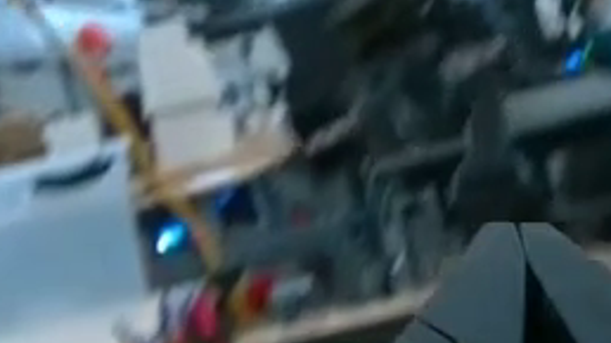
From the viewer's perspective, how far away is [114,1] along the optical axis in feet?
15.021

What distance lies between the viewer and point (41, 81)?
4578 mm

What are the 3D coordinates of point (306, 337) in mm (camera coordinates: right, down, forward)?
(5, 169, 815)

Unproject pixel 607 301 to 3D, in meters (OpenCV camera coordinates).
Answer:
(0.030, 0.013, 0.074)

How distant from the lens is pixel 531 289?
0.267ft

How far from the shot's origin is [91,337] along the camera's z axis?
0.994 meters

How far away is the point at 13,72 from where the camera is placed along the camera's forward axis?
461.0 centimetres

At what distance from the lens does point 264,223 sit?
227.4cm

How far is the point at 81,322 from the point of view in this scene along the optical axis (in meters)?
0.990

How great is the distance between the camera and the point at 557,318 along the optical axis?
7.5 centimetres

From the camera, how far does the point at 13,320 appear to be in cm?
92.1

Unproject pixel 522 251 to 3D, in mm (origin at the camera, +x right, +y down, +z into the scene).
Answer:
(26, 10, 91)
